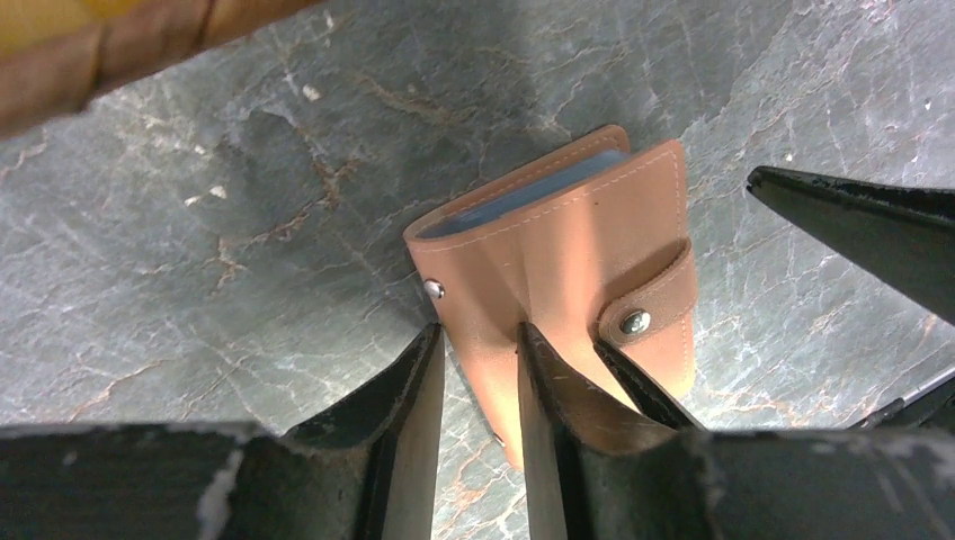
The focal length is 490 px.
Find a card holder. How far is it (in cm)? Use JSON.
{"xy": [555, 250], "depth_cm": 13.3}
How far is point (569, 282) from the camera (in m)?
0.140
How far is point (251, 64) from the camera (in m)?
0.103
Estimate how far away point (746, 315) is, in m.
0.213
